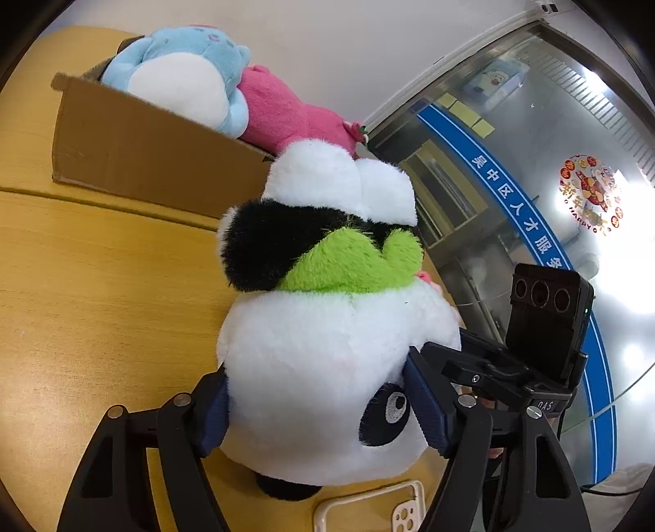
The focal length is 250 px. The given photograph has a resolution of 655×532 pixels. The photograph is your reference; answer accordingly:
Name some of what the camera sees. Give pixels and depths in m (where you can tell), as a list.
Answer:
- wooden table (102, 278)
- blue plush (184, 78)
- magenta plush (283, 115): 0.290 m
- clear phone case (369, 512)
- panda plush (328, 360): 0.089 m
- cardboard box (139, 160): 0.125 m

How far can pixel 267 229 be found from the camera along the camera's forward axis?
96 millimetres

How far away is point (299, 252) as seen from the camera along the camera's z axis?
0.323ft

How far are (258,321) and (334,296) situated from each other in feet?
0.104

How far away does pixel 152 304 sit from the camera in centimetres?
13.6

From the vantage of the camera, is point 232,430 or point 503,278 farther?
point 503,278

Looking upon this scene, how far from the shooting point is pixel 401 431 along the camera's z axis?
0.102 metres

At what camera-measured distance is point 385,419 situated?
97mm

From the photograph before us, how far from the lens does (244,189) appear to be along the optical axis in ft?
0.621

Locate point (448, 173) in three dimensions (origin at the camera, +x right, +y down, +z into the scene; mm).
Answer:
(492, -428, 835)

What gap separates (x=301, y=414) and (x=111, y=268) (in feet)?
0.489

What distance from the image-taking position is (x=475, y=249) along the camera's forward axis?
768 mm

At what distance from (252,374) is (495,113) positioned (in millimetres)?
1182

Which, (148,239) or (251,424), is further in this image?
(148,239)

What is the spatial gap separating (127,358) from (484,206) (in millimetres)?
987

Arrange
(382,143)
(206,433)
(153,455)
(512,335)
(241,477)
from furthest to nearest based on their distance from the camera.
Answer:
(382,143), (512,335), (241,477), (153,455), (206,433)

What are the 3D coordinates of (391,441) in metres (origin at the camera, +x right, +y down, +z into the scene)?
(0.032, 0.076, 0.100)

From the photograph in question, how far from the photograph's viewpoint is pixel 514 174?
0.647 metres
